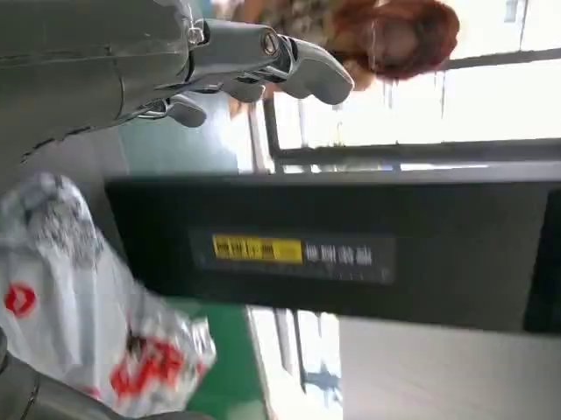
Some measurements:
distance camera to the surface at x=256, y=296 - 15.0 in
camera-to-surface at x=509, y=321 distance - 13.0 in
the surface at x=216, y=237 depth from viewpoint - 14.5 in
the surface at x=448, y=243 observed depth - 12.4 in
